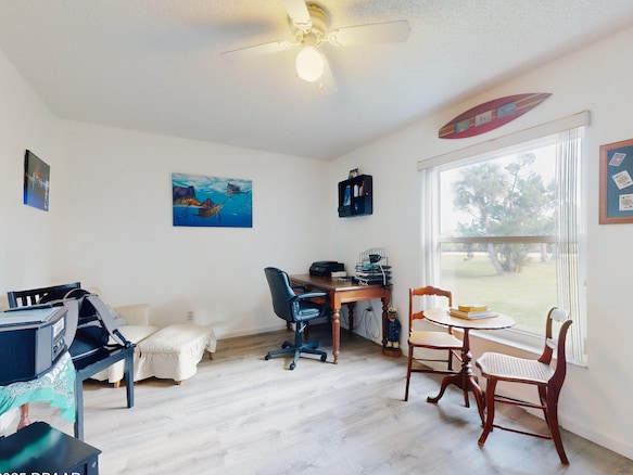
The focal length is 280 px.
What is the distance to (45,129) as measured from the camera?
2569 mm

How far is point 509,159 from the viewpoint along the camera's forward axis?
2151mm

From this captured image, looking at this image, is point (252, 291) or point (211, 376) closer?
point (211, 376)

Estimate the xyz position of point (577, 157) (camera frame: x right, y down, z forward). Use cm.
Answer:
(165, -50, 172)

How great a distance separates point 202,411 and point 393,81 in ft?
9.06

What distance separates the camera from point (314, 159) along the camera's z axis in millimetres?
4122

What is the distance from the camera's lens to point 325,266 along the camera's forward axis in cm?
365

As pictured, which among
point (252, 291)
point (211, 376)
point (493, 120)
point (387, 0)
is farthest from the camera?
point (252, 291)

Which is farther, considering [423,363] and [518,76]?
[423,363]

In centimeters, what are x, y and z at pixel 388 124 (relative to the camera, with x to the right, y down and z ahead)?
(74, -115, 286)

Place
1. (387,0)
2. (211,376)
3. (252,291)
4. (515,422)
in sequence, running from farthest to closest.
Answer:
1. (252,291)
2. (211,376)
3. (515,422)
4. (387,0)

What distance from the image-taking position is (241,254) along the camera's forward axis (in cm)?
365

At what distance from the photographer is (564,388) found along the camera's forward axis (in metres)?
1.75

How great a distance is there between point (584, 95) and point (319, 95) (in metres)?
1.77

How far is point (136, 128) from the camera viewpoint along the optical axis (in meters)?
3.08

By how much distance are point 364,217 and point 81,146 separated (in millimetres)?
3056

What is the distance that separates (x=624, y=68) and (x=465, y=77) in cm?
84

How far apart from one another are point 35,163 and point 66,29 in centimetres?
118

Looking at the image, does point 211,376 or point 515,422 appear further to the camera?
point 211,376

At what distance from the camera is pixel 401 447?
1616 mm

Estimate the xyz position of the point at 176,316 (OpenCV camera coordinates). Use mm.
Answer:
(-1584, 898, 3280)

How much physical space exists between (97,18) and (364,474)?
2783 millimetres

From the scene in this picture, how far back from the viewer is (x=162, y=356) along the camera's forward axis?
240 centimetres
